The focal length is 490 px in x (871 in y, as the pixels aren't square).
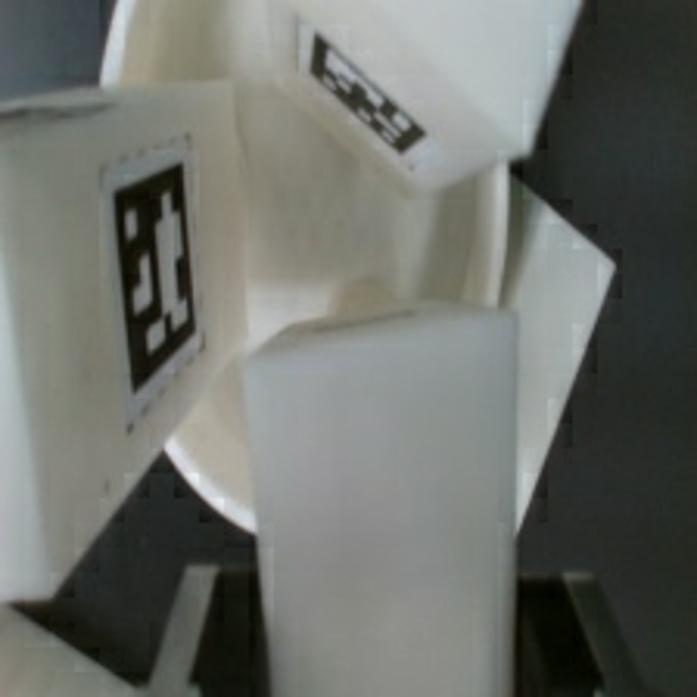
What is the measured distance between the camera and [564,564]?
172 millimetres

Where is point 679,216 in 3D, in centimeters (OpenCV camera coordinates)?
(9.9, -2.2, 15.0)

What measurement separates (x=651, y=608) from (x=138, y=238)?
0.591ft

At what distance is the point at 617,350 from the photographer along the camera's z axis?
0.16 meters

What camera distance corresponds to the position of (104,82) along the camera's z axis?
116 millimetres

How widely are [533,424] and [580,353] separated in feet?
0.05

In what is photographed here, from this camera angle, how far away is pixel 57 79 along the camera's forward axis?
145 mm

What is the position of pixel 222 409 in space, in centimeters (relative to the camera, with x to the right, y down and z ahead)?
(-4.0, 1.1, 14.9)

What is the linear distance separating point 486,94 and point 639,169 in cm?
11.7

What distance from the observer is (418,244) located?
147mm

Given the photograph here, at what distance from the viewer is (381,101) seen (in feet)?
0.26

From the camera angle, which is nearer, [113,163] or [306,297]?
[113,163]

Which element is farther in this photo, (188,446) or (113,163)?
(188,446)

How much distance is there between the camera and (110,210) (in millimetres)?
78

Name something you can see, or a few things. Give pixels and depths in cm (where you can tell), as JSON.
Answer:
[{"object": "plain white leg", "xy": [381, 468]}, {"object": "tagged leg", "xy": [126, 281], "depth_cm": 8.3}]

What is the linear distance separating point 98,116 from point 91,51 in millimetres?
83

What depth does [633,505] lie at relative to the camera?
16.7cm

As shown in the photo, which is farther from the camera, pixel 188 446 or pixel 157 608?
pixel 157 608
